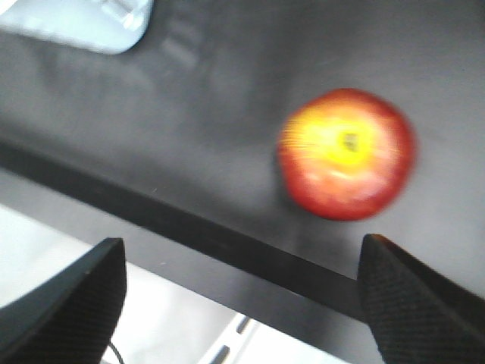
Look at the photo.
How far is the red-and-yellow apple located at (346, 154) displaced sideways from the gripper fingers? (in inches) About 2.2 inches to the right, I think.
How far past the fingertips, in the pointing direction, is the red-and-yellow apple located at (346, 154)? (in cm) 8.4 centimetres in the pointing direction.
